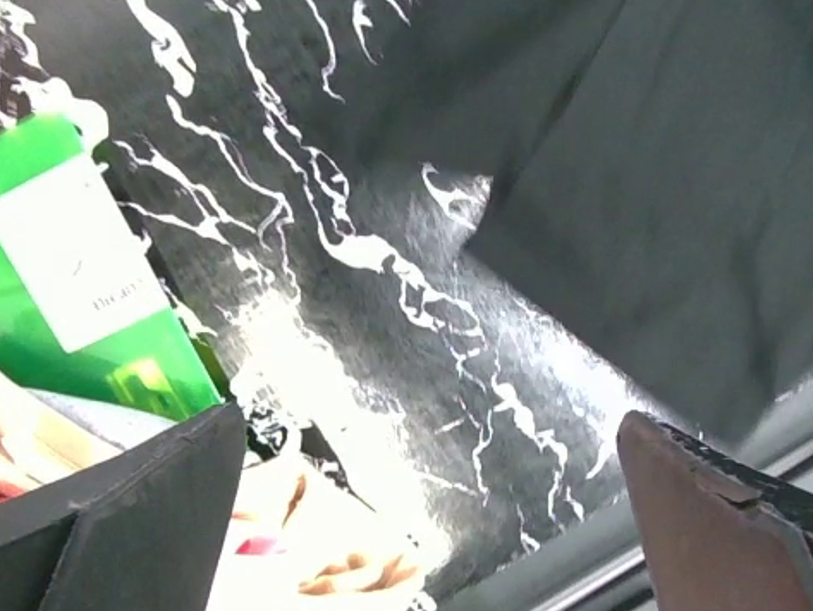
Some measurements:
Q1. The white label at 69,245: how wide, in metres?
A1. The white label at 69,245: about 0.052 metres.

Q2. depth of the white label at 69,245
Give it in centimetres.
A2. It's roughly 28.8 centimetres from the lens.

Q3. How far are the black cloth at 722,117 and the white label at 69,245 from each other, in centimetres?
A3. Looks like 30.1 centimetres.

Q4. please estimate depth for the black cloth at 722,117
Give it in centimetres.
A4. Roughly 31.2 centimetres.

